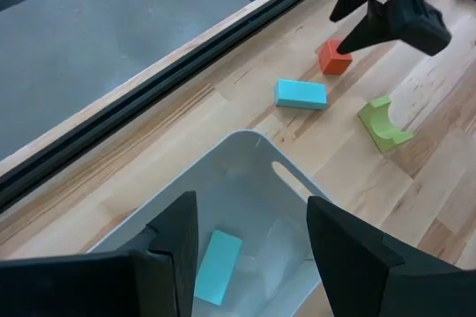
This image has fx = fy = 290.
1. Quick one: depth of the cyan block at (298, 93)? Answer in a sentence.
The cyan block at (298, 93) appears at a camera distance of 344 mm.
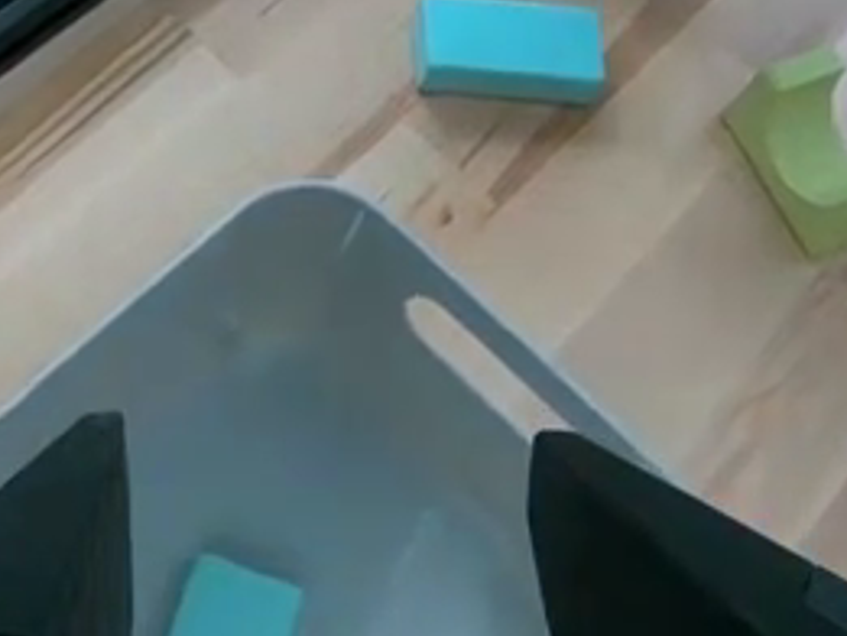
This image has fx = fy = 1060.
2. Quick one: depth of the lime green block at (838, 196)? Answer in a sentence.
The lime green block at (838, 196) appears at a camera distance of 336 mm.
